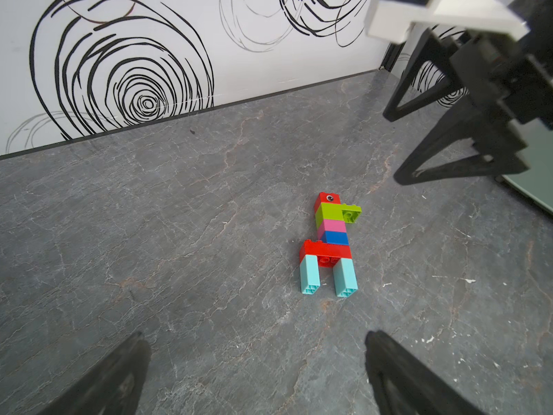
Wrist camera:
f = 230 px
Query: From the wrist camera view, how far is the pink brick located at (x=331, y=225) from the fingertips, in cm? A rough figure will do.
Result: 27 centimetres.
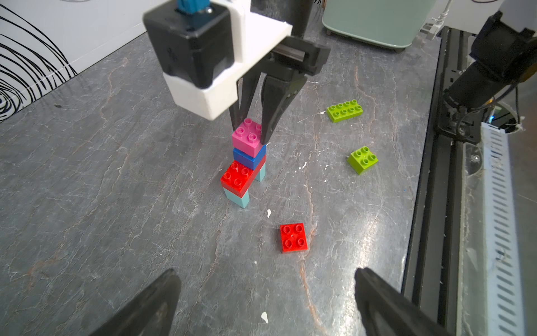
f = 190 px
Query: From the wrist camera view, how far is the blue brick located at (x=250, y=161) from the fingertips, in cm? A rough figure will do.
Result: 15 centimetres.
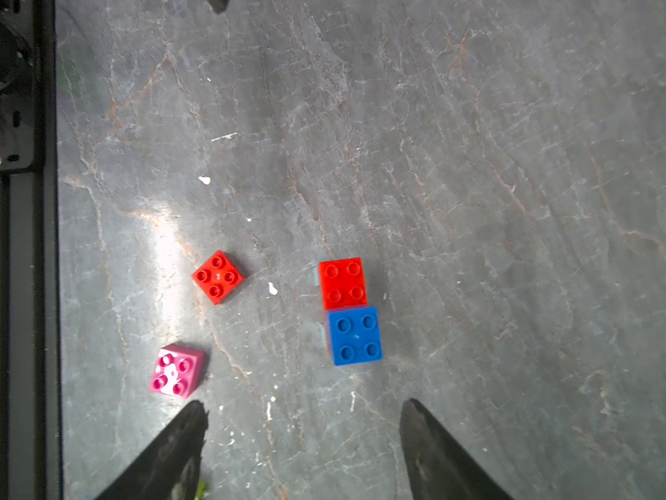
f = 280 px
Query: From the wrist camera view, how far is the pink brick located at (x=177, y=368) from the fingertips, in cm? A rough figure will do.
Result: 17 centimetres.
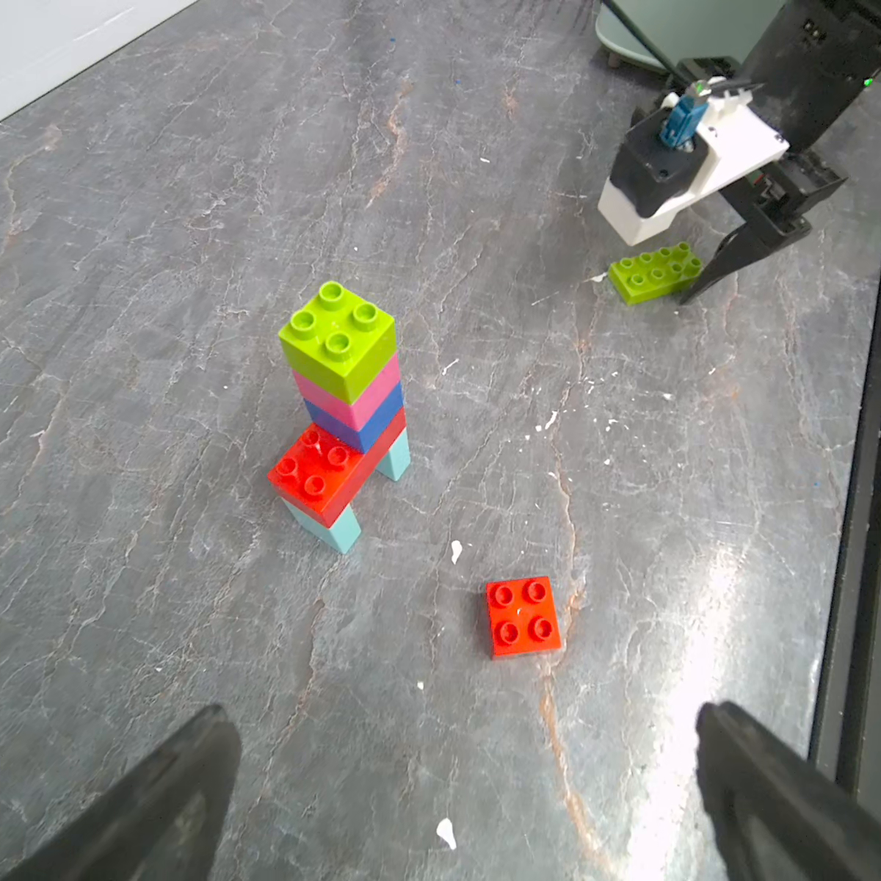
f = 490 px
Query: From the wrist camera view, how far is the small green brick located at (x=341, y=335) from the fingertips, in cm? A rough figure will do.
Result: 13 centimetres.
